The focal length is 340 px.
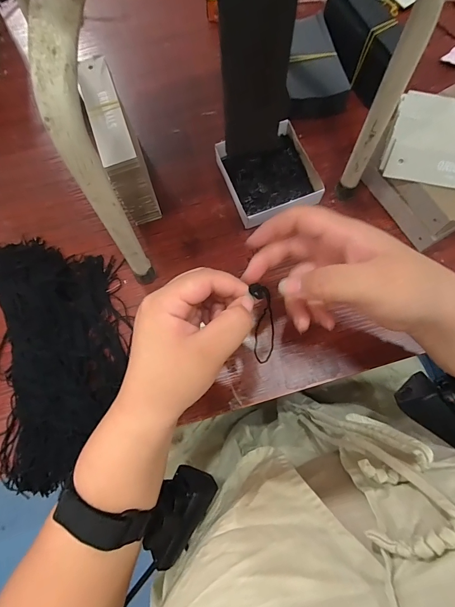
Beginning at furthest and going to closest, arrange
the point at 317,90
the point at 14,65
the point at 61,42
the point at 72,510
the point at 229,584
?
the point at 14,65 → the point at 317,90 → the point at 72,510 → the point at 229,584 → the point at 61,42

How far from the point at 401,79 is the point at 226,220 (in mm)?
211

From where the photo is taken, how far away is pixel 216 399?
359mm

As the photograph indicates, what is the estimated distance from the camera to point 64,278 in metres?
0.372

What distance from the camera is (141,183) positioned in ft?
1.140

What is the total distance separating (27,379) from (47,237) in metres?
0.170

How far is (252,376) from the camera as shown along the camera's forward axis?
36.6 cm

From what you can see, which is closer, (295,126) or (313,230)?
(313,230)

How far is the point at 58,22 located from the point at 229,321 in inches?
6.59

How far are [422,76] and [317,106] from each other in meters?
0.174

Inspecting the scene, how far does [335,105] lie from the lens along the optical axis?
422 mm

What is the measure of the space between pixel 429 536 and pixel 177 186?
0.399 m

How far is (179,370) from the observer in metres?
0.209

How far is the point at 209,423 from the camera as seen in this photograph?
0.481 m

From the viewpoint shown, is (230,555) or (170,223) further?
(170,223)

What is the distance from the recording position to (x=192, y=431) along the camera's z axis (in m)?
0.479

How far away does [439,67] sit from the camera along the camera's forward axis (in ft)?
1.497

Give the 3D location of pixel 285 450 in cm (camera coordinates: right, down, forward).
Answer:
(6.4, 16.3, 37.7)

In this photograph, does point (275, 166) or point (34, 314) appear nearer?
point (34, 314)

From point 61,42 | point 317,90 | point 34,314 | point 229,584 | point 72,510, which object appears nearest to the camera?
point 61,42

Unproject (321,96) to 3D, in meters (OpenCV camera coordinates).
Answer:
(0.114, -0.250, 0.409)

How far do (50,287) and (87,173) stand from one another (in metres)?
0.197

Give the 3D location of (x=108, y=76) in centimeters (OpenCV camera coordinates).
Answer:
(-11.7, -22.5, 33.6)
